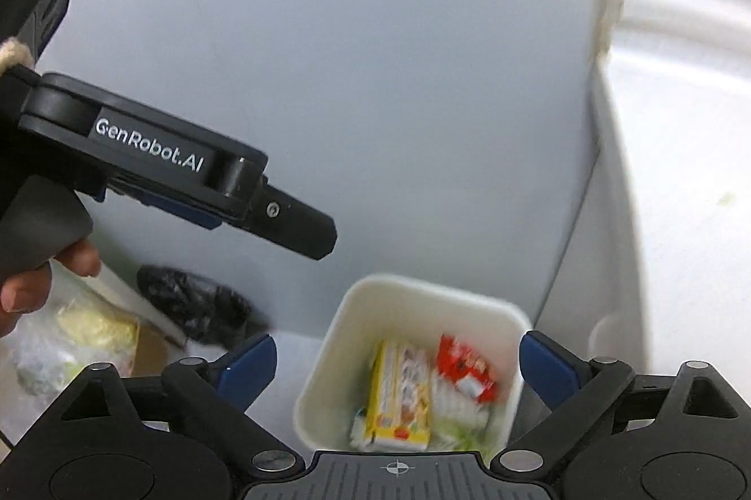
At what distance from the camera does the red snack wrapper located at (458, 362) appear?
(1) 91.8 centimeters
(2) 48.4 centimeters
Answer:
(2) 48.4 centimeters
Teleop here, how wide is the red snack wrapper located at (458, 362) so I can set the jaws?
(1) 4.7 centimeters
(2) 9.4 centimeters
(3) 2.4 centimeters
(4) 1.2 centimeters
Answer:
(1) 4.7 centimeters
